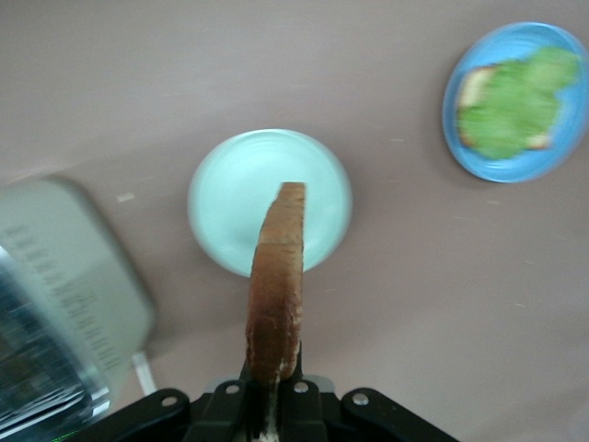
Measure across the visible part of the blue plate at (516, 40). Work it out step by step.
Real size ≈ 19.6 cm
Edge pixels: (515, 24), (515, 181)
Size in the image = 181 - 24 = 157 px
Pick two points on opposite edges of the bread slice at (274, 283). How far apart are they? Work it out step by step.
Real size ≈ 1.7 cm
Edge pixels: (250, 282), (301, 286)
Size in the image = √((301 - 250)² + (286 - 282)²) = 51 px
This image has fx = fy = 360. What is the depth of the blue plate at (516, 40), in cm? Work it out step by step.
Distance from the camera = focal length · real size / size in the image = 360 · 19.6 / 157 = 44.9 cm
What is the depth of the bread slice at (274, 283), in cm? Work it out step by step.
Distance from the camera = focal length · real size / size in the image = 360 · 1.7 / 51 = 12.0 cm
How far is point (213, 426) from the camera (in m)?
0.09
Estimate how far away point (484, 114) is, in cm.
45.6
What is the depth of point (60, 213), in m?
0.35
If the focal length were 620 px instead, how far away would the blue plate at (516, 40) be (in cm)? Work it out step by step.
Distance from the camera = focal length · real size / size in the image = 620 · 19.6 / 157 = 77.4 cm
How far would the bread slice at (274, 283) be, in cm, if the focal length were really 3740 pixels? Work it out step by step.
Distance from the camera = focal length · real size / size in the image = 3740 · 1.7 / 51 = 124.7 cm
